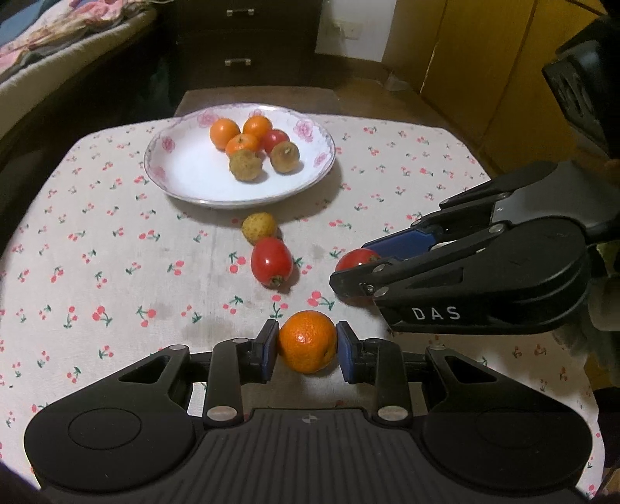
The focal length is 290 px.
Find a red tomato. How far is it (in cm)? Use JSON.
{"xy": [272, 259], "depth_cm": 18.5}
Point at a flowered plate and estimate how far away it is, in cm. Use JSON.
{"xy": [184, 163], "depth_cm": 26.1}
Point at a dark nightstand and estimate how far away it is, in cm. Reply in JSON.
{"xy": [229, 42], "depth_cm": 76.0}
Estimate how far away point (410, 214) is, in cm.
26.7
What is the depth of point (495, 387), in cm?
6.3
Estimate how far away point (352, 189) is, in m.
0.279
